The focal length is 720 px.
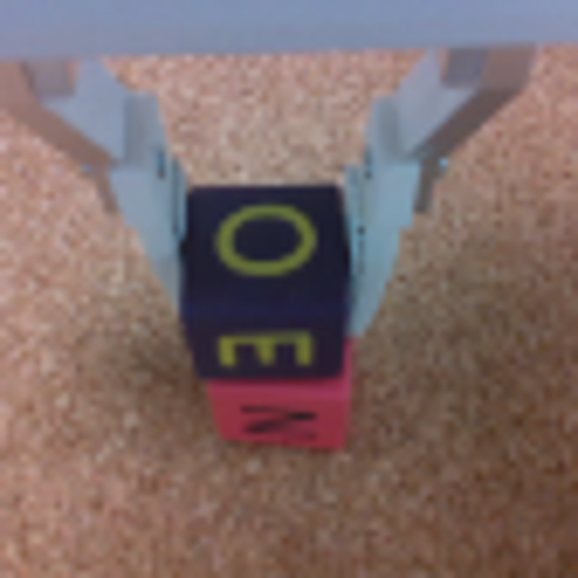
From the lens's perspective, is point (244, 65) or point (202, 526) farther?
point (244, 65)

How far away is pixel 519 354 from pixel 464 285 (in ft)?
0.095

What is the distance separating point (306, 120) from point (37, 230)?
108 millimetres

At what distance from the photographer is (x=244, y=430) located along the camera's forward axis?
19.9 centimetres

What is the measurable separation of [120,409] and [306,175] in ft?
0.357

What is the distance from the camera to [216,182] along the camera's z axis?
0.870 ft

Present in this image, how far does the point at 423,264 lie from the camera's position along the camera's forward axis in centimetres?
24.4

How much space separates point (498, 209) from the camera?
0.843ft

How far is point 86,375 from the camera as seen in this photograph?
0.221 metres

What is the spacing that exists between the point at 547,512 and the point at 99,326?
0.143 meters

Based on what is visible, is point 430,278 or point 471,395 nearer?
point 471,395

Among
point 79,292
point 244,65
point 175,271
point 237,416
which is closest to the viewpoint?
point 175,271

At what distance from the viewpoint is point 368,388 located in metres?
0.219

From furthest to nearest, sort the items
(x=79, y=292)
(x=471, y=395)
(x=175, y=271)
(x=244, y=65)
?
1. (x=244, y=65)
2. (x=79, y=292)
3. (x=471, y=395)
4. (x=175, y=271)

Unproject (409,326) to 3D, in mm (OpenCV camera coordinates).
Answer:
(36, 12, 231)

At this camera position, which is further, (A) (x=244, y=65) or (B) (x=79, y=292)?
(A) (x=244, y=65)

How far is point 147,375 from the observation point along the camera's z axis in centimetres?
22.1

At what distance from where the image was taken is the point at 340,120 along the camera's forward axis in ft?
0.926

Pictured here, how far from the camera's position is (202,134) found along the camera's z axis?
0.278m

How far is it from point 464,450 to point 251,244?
9.1cm

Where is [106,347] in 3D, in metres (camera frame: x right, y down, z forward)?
(-0.059, 0.018, 0.226)

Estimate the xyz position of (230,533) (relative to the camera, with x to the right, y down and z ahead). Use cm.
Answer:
(-1.8, 6.5, 19.5)

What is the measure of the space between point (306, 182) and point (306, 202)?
92mm
